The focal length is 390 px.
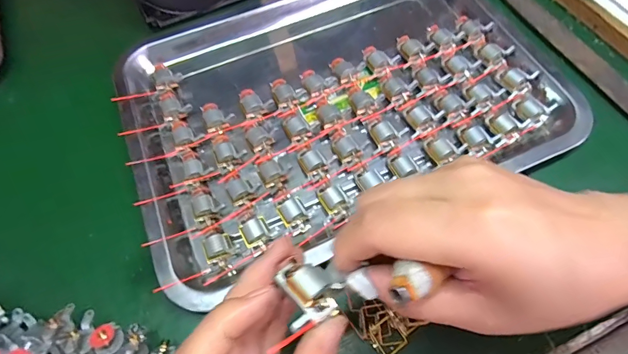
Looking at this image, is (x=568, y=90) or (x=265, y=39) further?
(x=265, y=39)

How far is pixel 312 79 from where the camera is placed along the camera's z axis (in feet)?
1.11

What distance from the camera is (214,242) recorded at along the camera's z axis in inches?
11.22

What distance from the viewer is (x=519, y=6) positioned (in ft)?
1.25

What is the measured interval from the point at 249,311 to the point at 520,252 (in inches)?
3.92

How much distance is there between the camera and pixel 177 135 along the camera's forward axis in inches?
12.76

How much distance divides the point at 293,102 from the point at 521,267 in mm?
237

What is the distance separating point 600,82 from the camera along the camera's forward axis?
1.084ft

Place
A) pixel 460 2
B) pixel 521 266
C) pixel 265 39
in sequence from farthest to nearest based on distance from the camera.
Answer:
pixel 265 39, pixel 460 2, pixel 521 266

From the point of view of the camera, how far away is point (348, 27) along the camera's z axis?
45.5 cm

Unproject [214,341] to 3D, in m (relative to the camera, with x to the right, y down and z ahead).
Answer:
(-0.036, 0.060, 0.150)

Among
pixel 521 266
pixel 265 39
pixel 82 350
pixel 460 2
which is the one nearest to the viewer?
pixel 521 266

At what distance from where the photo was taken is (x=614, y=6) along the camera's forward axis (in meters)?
0.38

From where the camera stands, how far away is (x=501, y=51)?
0.34 metres

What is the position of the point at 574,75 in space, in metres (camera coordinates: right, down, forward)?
(0.237, -0.093, 0.348)

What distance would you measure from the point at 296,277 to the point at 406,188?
62 millimetres

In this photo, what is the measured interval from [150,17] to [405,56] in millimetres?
253

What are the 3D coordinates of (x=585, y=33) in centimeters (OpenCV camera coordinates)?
(26.2, -13.9, 36.5)

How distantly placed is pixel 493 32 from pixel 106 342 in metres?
0.39

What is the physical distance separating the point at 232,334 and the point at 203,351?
0.01 m

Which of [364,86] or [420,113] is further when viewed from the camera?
[364,86]

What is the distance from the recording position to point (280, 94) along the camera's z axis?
0.34m
